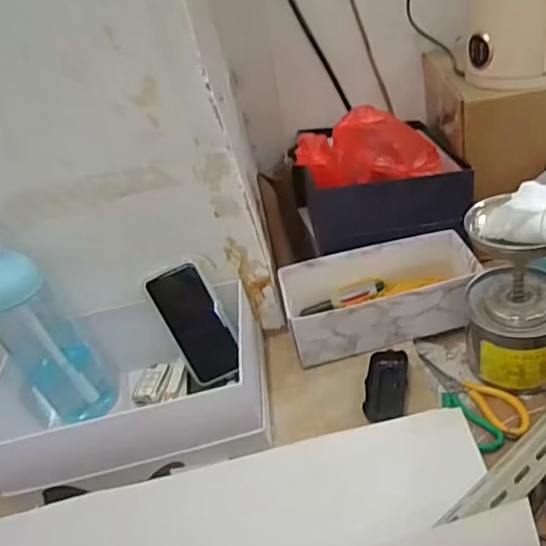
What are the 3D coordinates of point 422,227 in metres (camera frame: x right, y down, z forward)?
(0.239, -0.069, 0.806)

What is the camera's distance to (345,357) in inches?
29.93

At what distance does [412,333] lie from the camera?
0.749 metres

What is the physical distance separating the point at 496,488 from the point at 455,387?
9.20 inches

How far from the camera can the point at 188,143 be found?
2.173 feet

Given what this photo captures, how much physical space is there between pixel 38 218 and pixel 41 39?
191mm

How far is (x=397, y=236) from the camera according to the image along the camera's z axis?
2.662ft

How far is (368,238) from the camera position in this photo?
81.5 cm

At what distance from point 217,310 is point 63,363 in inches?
8.17

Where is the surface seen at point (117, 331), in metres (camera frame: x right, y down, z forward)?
(-0.194, 0.083, 0.789)

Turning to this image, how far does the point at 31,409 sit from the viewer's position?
77.3 centimetres

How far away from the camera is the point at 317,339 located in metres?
0.732

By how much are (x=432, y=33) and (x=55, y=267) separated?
705 millimetres

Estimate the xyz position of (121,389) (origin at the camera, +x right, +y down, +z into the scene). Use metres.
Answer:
(-0.198, 0.169, 0.821)

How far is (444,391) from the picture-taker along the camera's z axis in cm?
68.3

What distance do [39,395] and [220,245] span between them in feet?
1.009

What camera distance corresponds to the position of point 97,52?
1.975 feet
